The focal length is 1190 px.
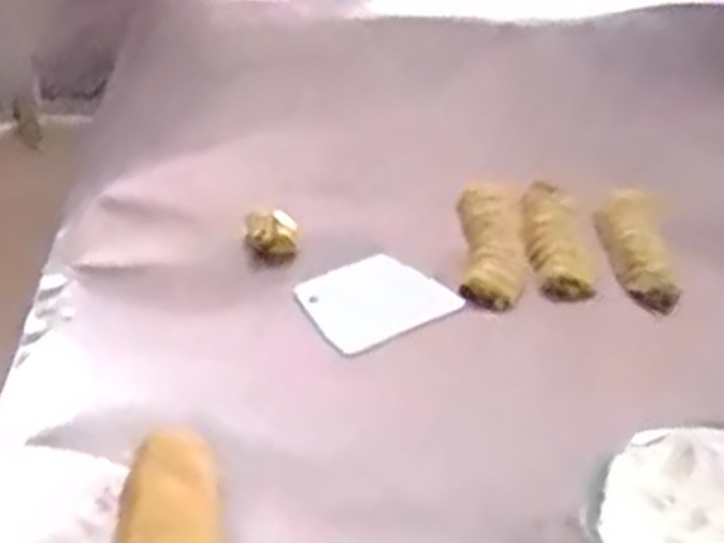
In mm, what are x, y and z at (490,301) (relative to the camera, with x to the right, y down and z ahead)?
(112, 27, 1075)

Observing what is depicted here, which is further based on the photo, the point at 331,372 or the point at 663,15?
the point at 663,15

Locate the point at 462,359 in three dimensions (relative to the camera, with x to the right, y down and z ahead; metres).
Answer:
(0.084, 0.074, 1.021)

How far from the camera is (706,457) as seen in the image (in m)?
0.848

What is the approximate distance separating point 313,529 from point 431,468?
0.371 ft

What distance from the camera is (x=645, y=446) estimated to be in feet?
2.810

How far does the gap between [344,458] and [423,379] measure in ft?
0.474

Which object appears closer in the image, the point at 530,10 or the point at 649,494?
the point at 649,494

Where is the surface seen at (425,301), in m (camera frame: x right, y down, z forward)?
(0.055, 0.027, 1.060)

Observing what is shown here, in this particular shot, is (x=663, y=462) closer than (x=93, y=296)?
Yes

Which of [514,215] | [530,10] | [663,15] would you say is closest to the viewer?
[514,215]

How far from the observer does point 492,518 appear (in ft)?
2.704

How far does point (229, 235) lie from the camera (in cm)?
108.7

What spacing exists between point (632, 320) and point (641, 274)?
4.5 cm

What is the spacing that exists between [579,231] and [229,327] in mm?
351

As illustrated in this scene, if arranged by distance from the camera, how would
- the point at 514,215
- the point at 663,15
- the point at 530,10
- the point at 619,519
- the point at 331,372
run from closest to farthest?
the point at 619,519
the point at 331,372
the point at 514,215
the point at 663,15
the point at 530,10

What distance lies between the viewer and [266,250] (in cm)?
108.9

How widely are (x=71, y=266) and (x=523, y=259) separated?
41.4 cm

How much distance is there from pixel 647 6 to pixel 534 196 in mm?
540

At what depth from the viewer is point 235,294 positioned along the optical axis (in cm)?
105.0

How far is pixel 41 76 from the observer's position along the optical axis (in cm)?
266.1

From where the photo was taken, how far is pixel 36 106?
271.5 centimetres

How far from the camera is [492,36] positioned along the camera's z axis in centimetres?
184.3
